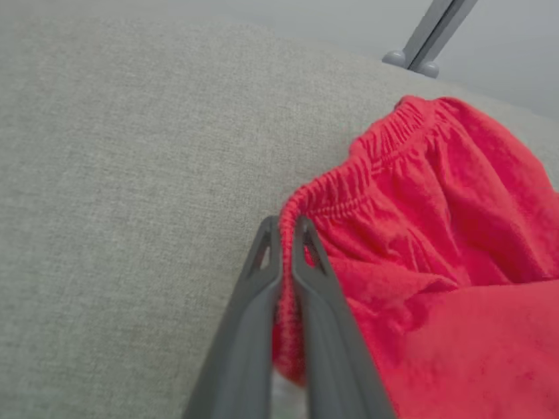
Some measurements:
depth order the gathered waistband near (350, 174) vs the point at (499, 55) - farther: the point at (499, 55)
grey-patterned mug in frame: false
